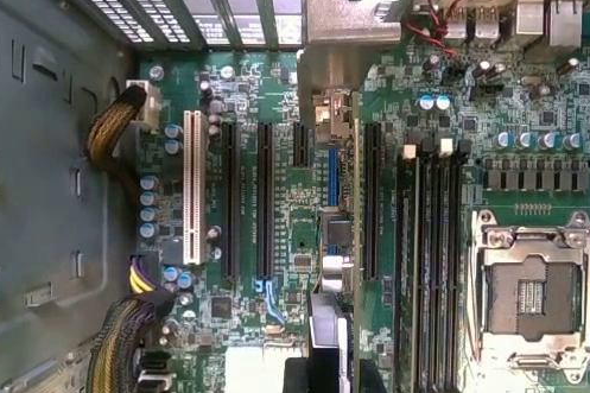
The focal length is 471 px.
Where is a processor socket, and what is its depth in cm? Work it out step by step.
Location: (528, 297)
Endpoints: (531, 369), (533, 228)
Span in pixels = sqrt((533 - 531)**2 + (369 - 228)**2) = 141 px
Real span ~ 8.3 cm
Depth = focal length * real span / span in pixels = 471 * 8.3 / 141 = 27.7 cm
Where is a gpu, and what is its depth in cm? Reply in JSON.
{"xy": [329, 333], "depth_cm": 14.4}
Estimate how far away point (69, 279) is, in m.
0.21
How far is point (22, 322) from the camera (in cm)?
17.6
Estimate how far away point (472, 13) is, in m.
0.25
